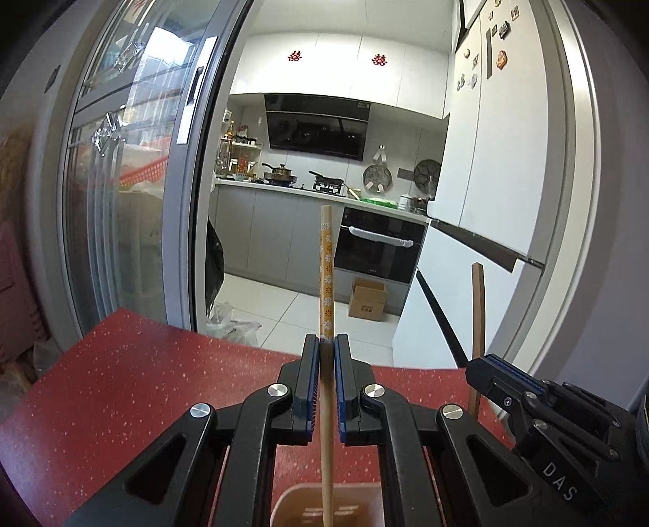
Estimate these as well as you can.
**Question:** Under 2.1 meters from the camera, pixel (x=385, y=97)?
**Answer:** Yes.

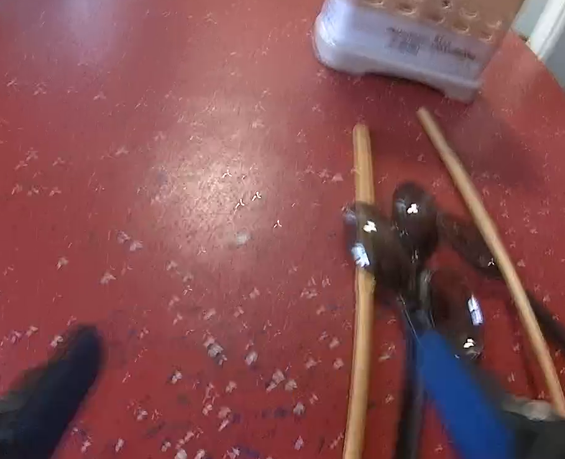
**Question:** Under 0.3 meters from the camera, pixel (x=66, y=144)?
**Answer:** Yes.

